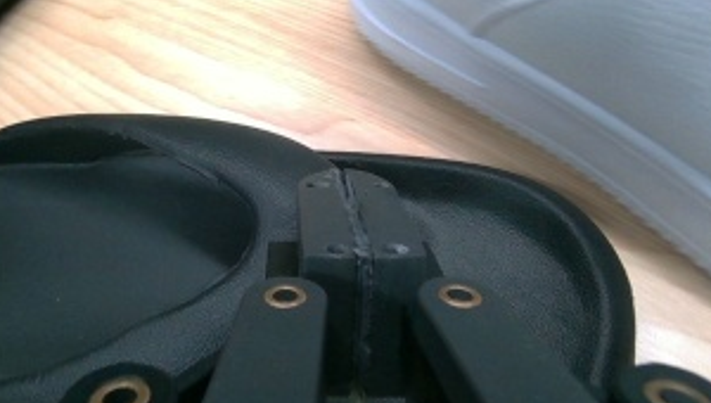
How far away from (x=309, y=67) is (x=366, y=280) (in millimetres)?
143

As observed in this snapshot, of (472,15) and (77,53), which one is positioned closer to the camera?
(472,15)

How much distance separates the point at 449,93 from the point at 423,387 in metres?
0.13

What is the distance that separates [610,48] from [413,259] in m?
0.08

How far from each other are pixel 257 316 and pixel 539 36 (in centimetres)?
10.8

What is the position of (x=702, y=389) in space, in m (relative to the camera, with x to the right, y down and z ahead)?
(0.038, 0.021, 0.062)

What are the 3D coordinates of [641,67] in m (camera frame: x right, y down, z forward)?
(0.066, -0.031, 0.127)

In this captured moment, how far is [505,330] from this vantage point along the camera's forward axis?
0.220 ft

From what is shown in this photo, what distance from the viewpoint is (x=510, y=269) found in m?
0.14

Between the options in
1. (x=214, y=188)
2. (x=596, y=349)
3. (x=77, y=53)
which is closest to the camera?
(x=596, y=349)

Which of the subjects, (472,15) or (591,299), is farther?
(472,15)

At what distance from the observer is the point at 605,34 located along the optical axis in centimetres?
12.5

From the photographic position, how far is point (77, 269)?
16.6cm

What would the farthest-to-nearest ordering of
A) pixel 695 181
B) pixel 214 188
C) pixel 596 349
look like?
pixel 214 188
pixel 695 181
pixel 596 349

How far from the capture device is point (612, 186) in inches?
6.37

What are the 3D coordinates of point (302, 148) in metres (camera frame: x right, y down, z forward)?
(-0.018, -0.018, 0.169)

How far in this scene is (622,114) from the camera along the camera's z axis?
14.0cm

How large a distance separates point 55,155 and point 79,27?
0.09 meters

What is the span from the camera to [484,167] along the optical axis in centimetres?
15.4

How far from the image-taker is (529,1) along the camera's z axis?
0.13m

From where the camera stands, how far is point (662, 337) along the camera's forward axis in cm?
15.2

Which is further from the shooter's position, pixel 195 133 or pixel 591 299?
pixel 195 133

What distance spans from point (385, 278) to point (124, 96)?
0.18m
